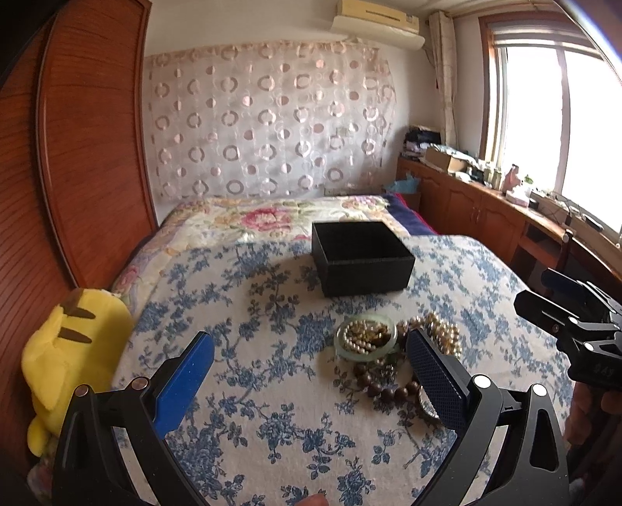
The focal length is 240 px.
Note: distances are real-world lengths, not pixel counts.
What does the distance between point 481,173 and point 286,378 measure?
2.04 meters

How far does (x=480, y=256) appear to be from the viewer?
1.405ft

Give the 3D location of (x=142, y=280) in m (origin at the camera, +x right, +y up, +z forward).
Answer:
(-0.561, -0.050, 0.658)

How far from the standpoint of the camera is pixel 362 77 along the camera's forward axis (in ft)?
5.37

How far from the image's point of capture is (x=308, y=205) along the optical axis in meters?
1.41

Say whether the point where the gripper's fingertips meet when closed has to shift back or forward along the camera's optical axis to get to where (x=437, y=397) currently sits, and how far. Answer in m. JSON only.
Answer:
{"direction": "back", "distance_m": 0.058}

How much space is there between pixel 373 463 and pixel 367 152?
7.450ft

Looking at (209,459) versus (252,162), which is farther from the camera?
(252,162)

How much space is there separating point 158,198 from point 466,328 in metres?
2.45

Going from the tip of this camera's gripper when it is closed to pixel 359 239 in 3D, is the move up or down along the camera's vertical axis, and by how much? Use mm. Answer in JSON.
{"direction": "up", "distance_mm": 78}

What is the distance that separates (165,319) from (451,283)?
43.9cm

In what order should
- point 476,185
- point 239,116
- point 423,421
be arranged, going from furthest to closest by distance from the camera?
point 239,116
point 476,185
point 423,421

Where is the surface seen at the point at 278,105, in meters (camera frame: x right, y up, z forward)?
(-0.271, 1.363, 1.706)

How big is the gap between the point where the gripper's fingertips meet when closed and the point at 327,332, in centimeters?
15.2

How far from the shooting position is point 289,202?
141.5cm

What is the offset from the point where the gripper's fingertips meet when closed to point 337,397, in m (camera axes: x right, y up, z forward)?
(0.026, -0.092, 0.074)

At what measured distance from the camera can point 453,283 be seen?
0.35m

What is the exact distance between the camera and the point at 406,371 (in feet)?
0.73

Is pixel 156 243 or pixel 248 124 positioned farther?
pixel 248 124

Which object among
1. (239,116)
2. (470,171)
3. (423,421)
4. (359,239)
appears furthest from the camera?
(239,116)

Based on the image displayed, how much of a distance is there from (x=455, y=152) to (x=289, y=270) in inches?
70.69

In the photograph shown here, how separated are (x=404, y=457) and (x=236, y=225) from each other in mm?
1204

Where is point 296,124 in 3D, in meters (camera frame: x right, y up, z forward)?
(-0.124, 1.223, 1.828)

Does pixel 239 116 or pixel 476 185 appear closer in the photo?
pixel 476 185

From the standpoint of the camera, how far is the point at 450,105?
5.051 feet

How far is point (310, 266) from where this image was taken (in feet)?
1.27

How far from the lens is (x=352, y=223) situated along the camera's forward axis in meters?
0.40
